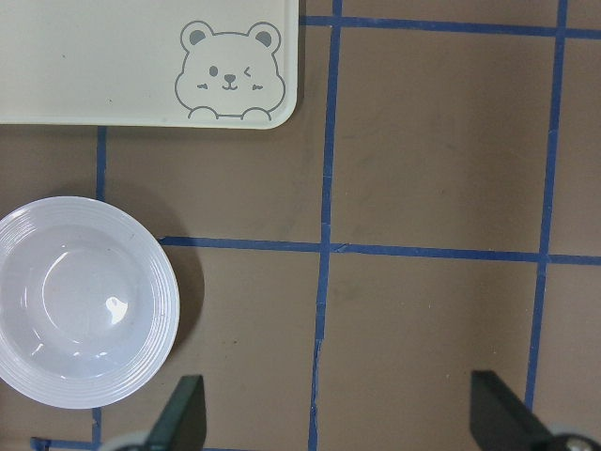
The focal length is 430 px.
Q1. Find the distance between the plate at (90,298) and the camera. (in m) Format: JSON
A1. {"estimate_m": 0.476}

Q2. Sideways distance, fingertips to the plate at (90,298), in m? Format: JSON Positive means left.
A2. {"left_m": 0.246}

